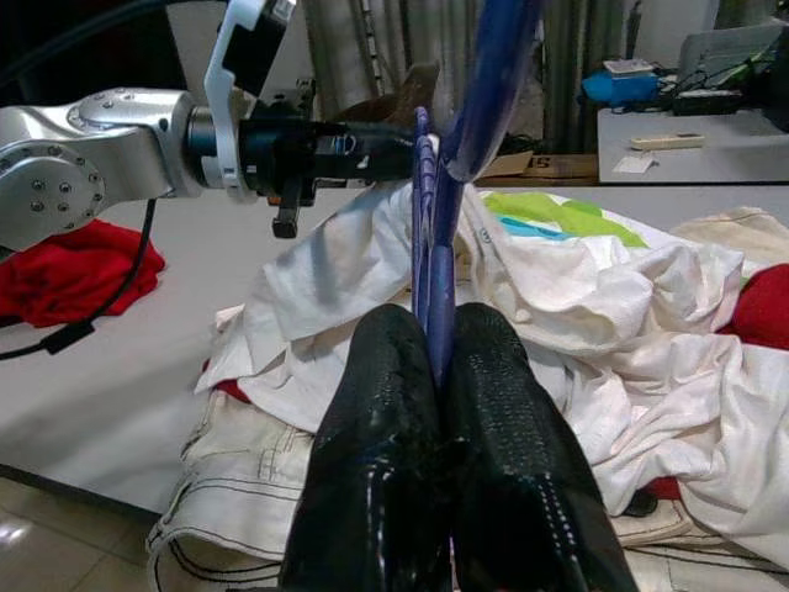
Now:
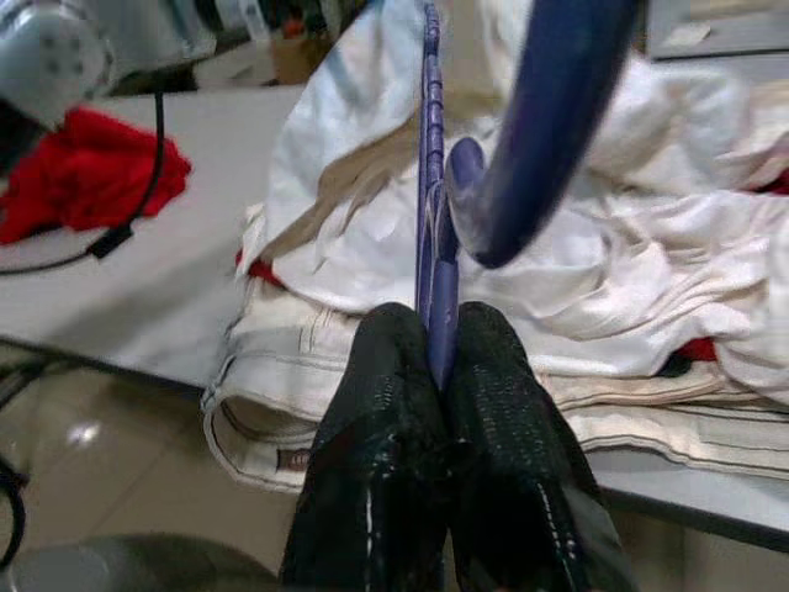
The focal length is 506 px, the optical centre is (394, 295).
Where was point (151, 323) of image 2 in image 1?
[102, 435]
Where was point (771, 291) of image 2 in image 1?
[724, 431]
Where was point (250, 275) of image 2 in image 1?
[214, 389]
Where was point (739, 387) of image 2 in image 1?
[705, 530]
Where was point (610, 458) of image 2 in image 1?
out of view
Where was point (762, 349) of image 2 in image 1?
[723, 491]
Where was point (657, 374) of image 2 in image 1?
[624, 513]
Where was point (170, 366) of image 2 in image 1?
[118, 487]
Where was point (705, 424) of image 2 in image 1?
[675, 569]
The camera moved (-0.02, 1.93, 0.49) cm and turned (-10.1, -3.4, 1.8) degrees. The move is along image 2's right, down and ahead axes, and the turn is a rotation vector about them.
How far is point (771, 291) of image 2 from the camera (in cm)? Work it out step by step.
In image 1: (724, 431)
Lens distortion: small
Corrected for the turn = (724, 431) rotated by (10.1, 3.4, -1.8) degrees = (761, 331)
Shift in y = 331 − 291 = 40 px
Pixels from centre = 331 − 295 = 36 px
Depth = (focal length × move down − pixels from centre × move ahead) / shift = (506 × 1.93 − 36 × 0.49) / 40 = (976.58 − 17.64) / 40 = 958.94 / 40 = 24.0 cm
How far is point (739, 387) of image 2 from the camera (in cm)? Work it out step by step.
In image 1: (705, 530)
Lens distortion: small
Corrected for the turn = (705, 530) rotated by (10.1, 3.4, -1.8) degrees = (733, 426)
Shift in y = 426 − 387 = 39 px
Pixels from centre = 426 − 295 = 131 px
Depth = (focal length × move down − pixels from centre × move ahead) / shift = (506 × 1.93 − 131 × 0.49) / 39 = (976.58 − 64.19) / 39 = 912.39 / 39 = 23.4 cm
